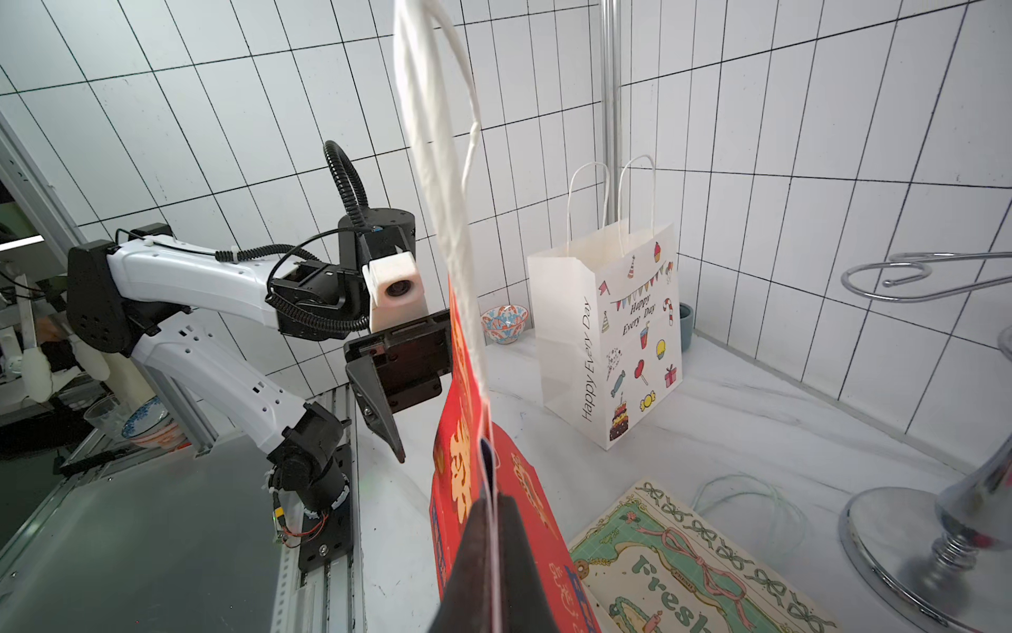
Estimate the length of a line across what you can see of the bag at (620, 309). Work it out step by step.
Physical size ~ 22.8 cm
Edge pixels: (537, 318), (678, 303)
Size in pixels = sqrt((678 - 537)**2 + (318 - 303)**2) = 142 px
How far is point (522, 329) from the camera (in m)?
0.843
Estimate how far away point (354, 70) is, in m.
0.602
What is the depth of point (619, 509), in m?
0.451
